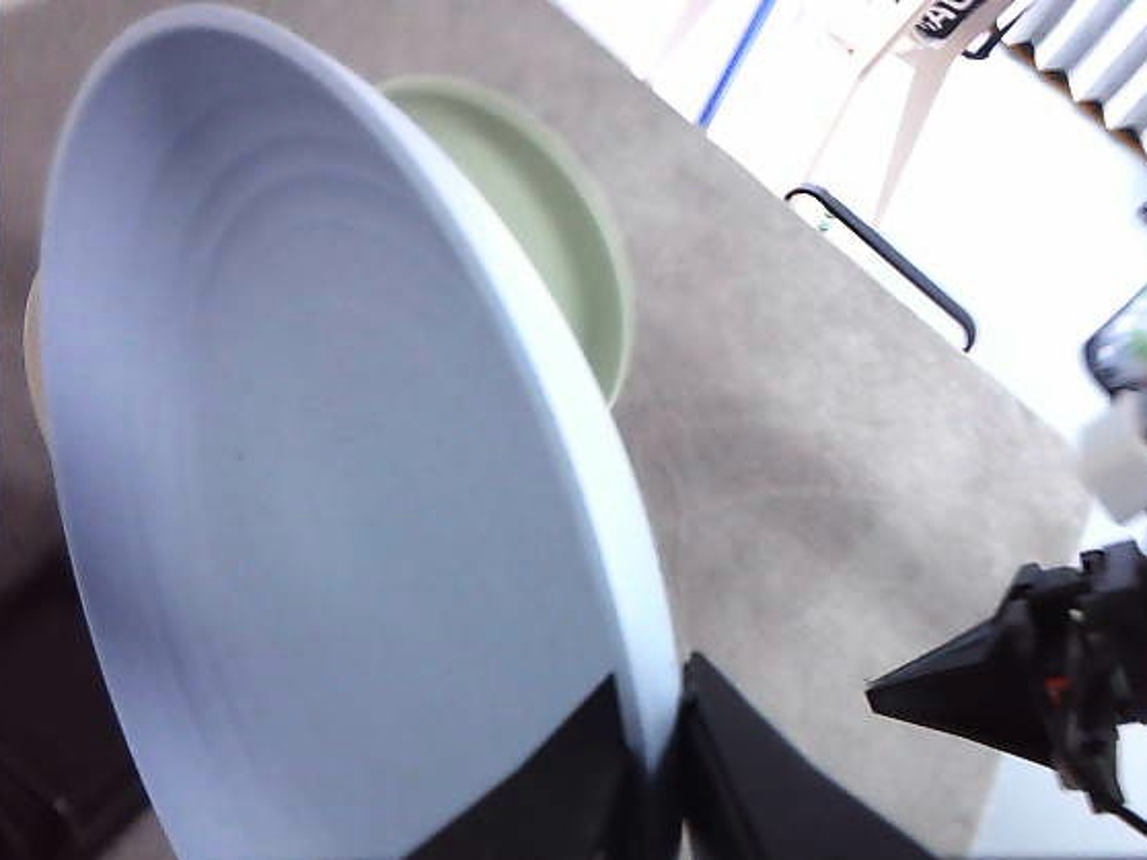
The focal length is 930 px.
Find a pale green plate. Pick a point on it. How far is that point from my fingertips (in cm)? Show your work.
Where the fingertips would meet: at (664, 683), depth ≈ 13.3 cm
Pale green plate: at (514, 159), depth ≈ 46.3 cm
Forward = object depth - fingertip depth = 46.3 - 13.3 = 33.0 cm
Right of the fingertips ≈ -7.4 cm
Down from the fingertips ≈ -19.3 cm
Straight-line distance = sqrt(forward^2 + right^2 + down^2) = sqrt(33.0^2 + (-7.4)^2 + (-19.3)^2) = 38.9 cm
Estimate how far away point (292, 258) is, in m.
0.174
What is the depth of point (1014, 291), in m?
2.417
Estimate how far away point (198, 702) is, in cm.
22.2
